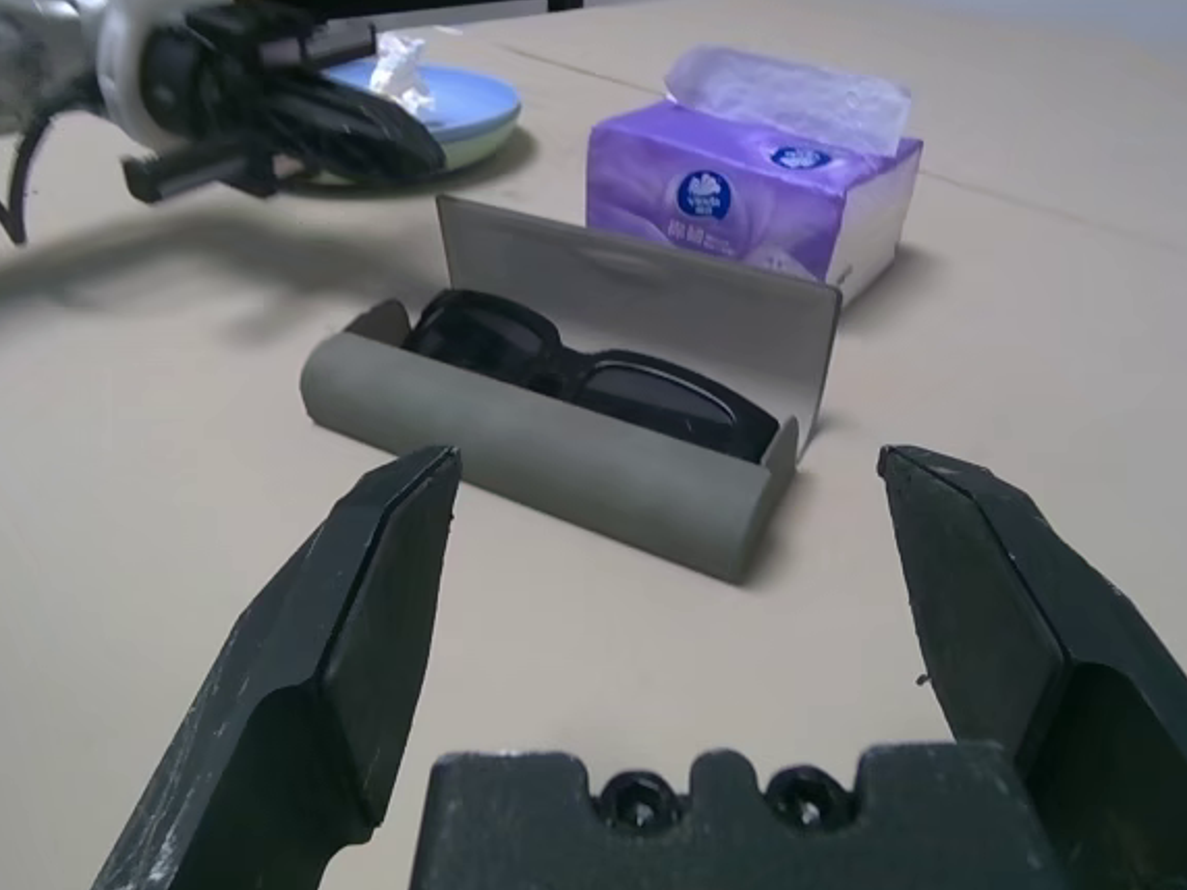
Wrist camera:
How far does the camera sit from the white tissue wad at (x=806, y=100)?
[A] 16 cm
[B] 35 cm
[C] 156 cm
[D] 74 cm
[B]
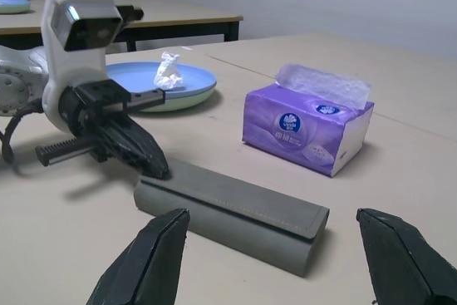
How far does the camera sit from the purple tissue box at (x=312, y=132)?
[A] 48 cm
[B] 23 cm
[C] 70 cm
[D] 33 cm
[D]
